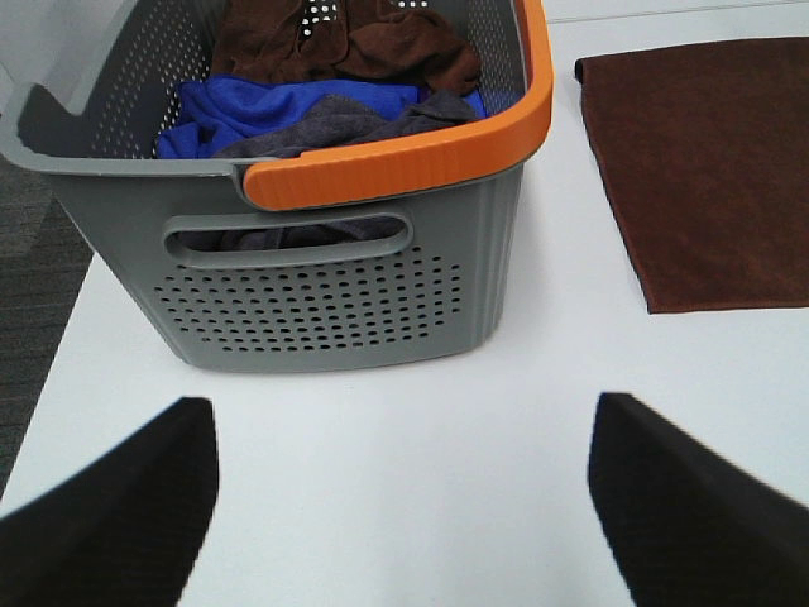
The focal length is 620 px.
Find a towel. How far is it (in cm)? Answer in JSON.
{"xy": [698, 127], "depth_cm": 55.6}
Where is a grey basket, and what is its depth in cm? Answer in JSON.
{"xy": [411, 296], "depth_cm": 35.7}
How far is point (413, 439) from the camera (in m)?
0.385
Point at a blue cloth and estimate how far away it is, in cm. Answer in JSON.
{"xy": [225, 110], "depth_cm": 46.5}
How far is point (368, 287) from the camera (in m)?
0.345
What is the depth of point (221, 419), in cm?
40.3
